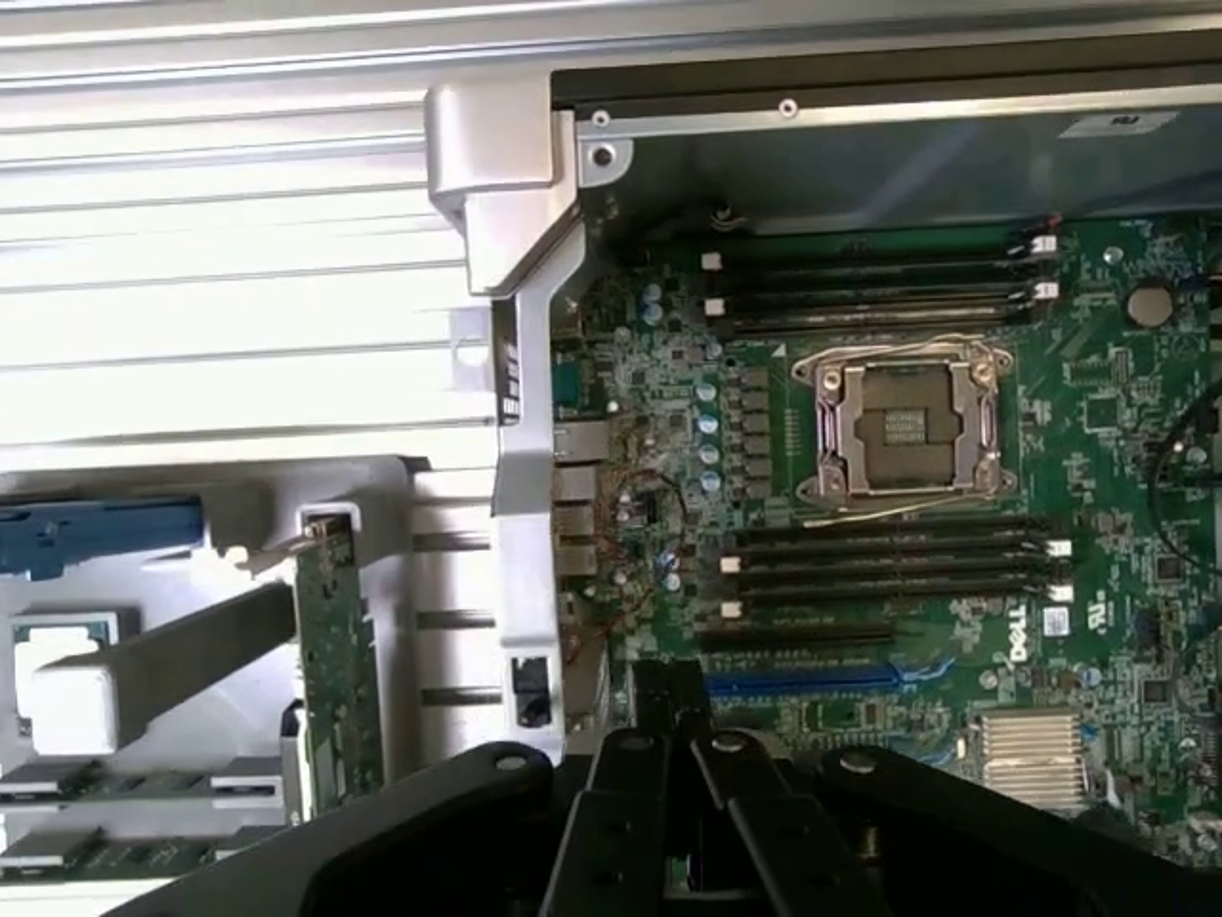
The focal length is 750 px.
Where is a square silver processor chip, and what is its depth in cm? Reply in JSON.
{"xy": [905, 428], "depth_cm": 34.6}
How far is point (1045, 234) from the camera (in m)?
0.330
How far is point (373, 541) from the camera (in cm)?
35.1
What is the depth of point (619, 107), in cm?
20.1
